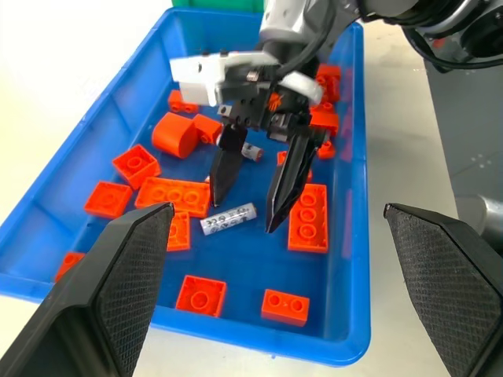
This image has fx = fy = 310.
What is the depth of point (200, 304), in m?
0.209
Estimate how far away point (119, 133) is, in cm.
28.6
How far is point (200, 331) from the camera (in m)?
0.163
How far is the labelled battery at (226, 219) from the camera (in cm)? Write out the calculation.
True size ≈ 4.5 cm
Opposite edges: (202, 228), (255, 209)
Size in pixels = sqrt((255 - 202)^2 + (228 - 209)^2) = 56 px
Depth = focal length * true size / size in pixels = 310 * 4.5 / 56 = 24.9 cm
